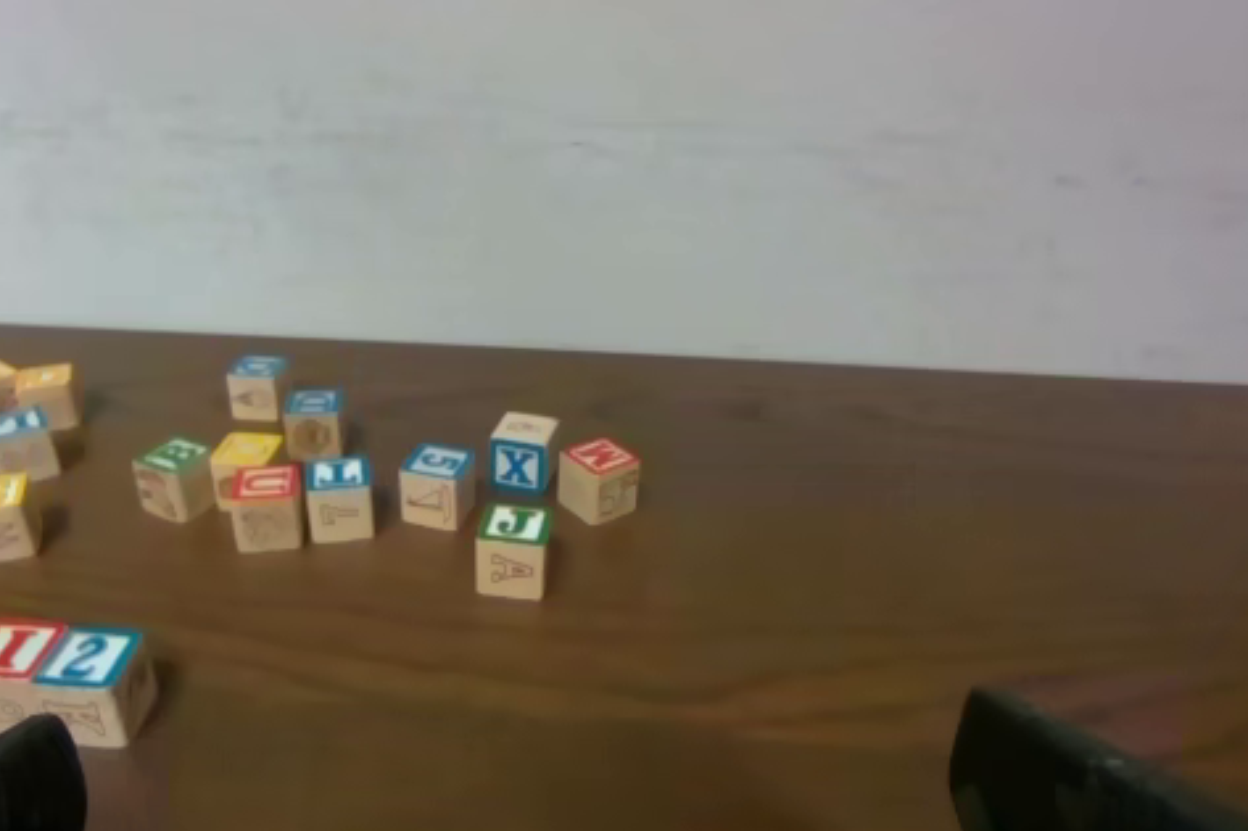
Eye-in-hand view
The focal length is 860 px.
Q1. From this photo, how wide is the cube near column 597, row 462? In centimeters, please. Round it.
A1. 4 cm

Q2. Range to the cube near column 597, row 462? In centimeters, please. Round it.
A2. 43 cm

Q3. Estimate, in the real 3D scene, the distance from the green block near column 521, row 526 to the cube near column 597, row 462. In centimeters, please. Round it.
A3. 7 cm

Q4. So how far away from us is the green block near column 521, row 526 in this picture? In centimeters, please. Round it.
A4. 38 cm

